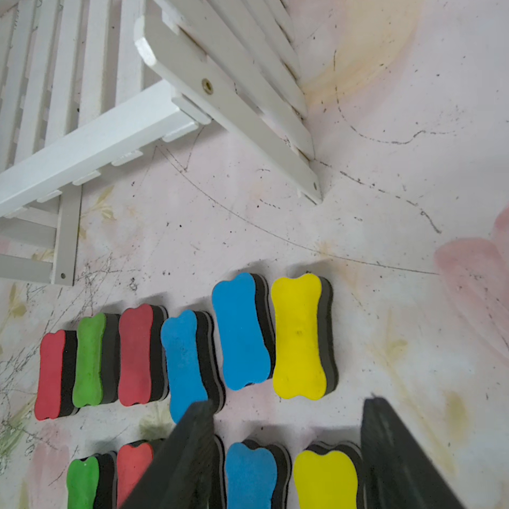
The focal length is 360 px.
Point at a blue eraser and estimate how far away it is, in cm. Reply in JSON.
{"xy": [240, 294], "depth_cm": 26.1}
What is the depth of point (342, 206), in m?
0.261
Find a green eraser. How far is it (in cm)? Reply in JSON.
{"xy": [82, 471], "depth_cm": 28.9}
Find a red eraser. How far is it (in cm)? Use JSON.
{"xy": [143, 379], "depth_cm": 28.4}
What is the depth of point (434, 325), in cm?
21.4
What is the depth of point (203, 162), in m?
0.339
